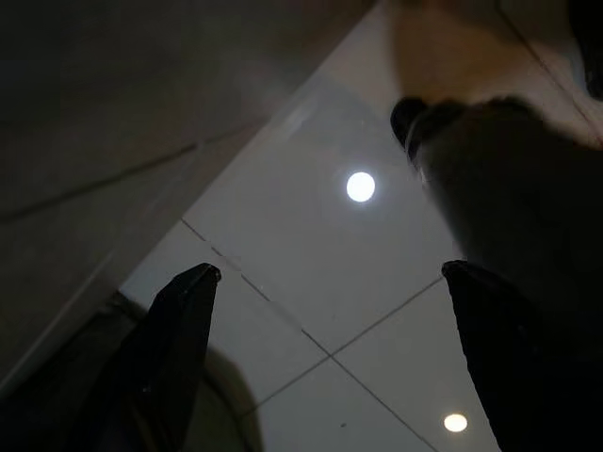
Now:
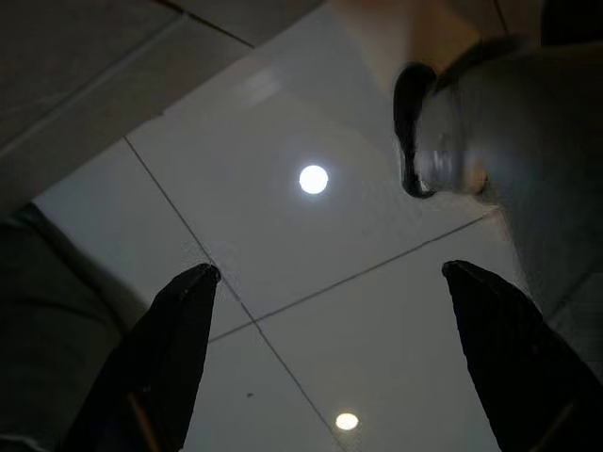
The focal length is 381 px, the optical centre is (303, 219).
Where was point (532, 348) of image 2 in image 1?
on the gripper
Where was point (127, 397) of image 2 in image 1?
on the gripper
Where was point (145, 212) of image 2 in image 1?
hidden
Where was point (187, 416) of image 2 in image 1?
on the gripper
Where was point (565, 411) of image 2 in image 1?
on the gripper
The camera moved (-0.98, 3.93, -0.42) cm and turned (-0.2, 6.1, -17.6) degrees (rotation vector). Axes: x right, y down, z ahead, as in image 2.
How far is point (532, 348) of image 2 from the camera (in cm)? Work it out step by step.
Match in image 1: it moves with the camera, so can't triangulate
Estimated depth: about 7.3 cm
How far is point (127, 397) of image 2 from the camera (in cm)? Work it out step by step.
Match in image 1: it moves with the camera, so can't triangulate
Estimated depth: about 6.4 cm
